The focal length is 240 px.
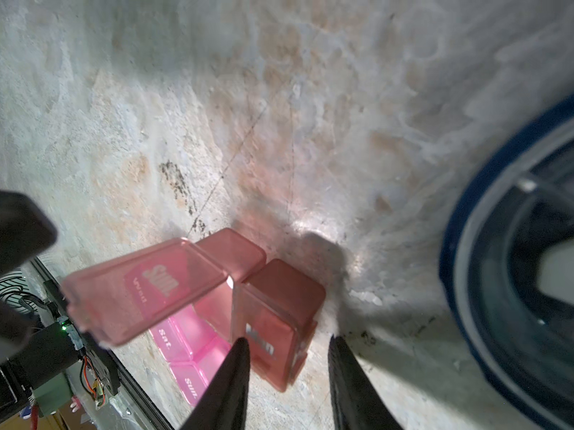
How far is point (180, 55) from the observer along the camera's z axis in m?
0.10

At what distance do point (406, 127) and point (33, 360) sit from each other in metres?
0.48

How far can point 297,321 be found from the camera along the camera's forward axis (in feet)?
0.27

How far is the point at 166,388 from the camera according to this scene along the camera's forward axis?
23.6cm

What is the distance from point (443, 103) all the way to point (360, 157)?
2.3 cm

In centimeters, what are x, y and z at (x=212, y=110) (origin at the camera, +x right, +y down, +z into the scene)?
(-3.1, -4.1, 10.0)

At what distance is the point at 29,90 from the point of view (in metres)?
0.20

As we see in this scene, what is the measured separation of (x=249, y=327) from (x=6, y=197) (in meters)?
0.08

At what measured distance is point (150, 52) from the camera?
11.0 centimetres

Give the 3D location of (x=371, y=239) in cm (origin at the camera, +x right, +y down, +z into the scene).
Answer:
(2.8, 0.7, 8.1)

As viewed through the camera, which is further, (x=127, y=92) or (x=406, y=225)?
(x=127, y=92)

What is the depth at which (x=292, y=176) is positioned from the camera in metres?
0.09

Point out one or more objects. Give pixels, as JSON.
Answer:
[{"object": "brown two-cell pillbox", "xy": [280, 294]}]

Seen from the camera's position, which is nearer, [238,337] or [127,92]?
[238,337]

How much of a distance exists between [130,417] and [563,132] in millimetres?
492

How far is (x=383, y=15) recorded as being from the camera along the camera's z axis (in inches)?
2.42

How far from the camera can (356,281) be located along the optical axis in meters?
0.09

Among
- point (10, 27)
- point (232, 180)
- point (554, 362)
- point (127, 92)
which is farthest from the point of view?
point (10, 27)
